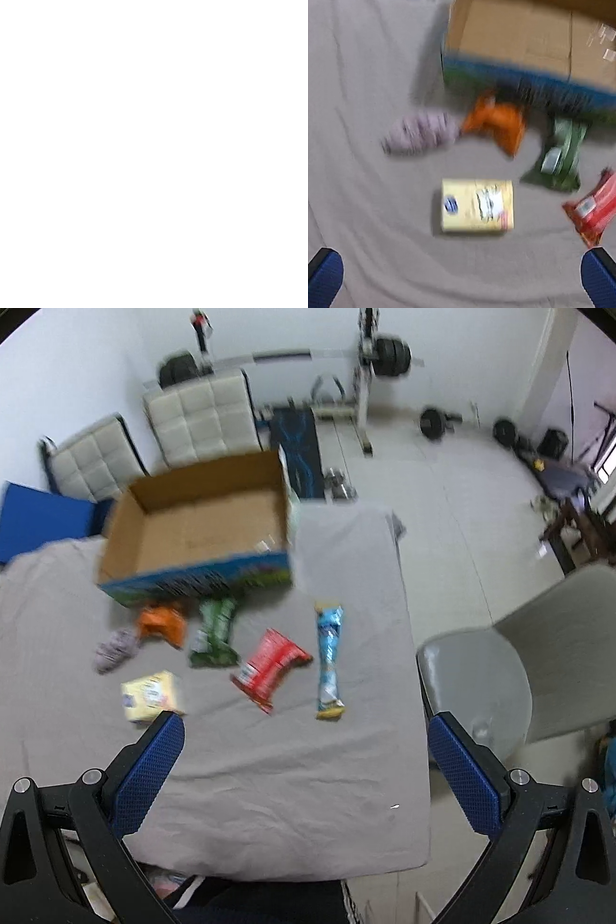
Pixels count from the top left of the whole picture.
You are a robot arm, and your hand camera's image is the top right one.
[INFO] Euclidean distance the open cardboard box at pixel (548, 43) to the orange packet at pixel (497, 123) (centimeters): 16.4
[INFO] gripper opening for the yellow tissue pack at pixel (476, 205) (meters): 0.085
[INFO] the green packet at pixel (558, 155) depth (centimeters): 36.5
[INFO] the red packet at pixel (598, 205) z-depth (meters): 0.351
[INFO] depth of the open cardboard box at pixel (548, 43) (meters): 0.403
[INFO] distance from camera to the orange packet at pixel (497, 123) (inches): 14.3
